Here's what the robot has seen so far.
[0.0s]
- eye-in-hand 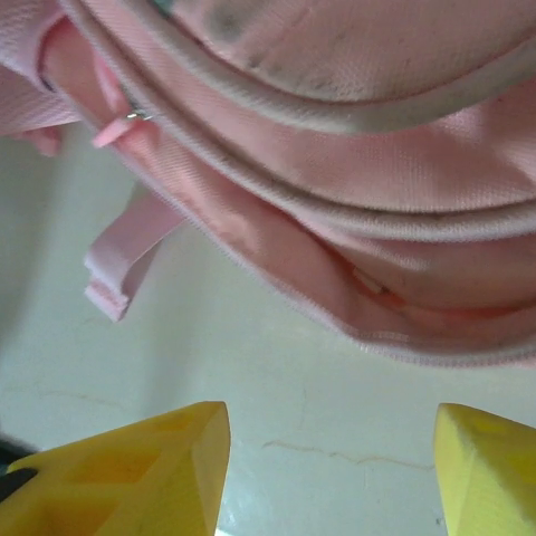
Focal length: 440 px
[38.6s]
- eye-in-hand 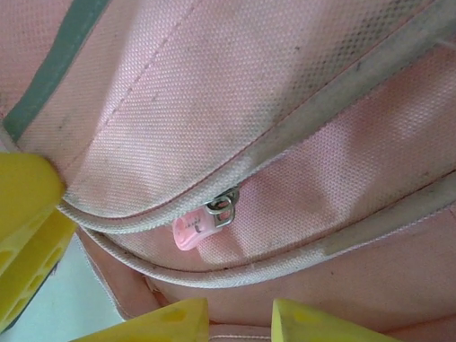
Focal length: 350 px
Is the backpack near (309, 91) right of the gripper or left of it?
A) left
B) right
B
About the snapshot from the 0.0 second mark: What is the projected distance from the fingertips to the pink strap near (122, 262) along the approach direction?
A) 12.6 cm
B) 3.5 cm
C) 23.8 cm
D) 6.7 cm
A
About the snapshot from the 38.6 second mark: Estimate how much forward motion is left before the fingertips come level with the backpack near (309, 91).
0.7 cm
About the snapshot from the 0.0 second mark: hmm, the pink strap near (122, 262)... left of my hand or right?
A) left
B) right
A
